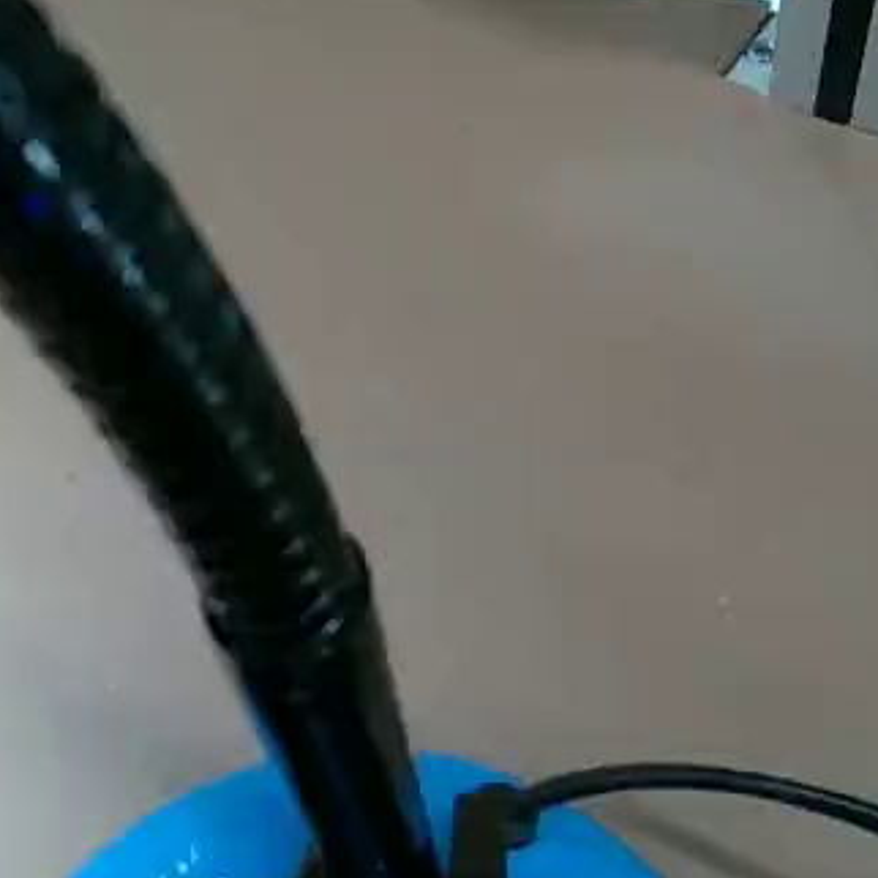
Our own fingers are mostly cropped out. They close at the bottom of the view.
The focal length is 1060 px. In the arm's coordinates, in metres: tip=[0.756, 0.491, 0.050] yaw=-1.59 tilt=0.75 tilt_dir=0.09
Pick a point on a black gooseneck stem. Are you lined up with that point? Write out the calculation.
Black gooseneck stem: at (186, 522)
Going straight down, the gripper lands at: (420, 840)
Gap right in the picture ~ 0.003 m
Gap up in the picture ~ -0.014 m (measured parallel to the ground, though from here the point appears above the landing spot)
Picture right, in the arm's axes = (cos(yaw), sin(yaw)) = (cos(-1.59), sin(-1.59)) = (-0.019, -1.000)
Picture up, in the arm's axes = (-sin(yaw), cos(yaw)) = (1.000, -0.019)
Move = gap right * picture right + gap up * picture up = 0.003 * (-0.019, -1.000) + (-0.014) * (1.000, -0.019) = (-0.014, -0.003) m
Goal = tip + move = (0.756, 0.491) + (-0.014, -0.003) = (0.742, 0.488) m
Length of the move = sqrt((-0.014)**2 + (-0.003)**2) = 0.014 m
Lined up (within 0.02 m)? 0.014 < 0.02, so yes
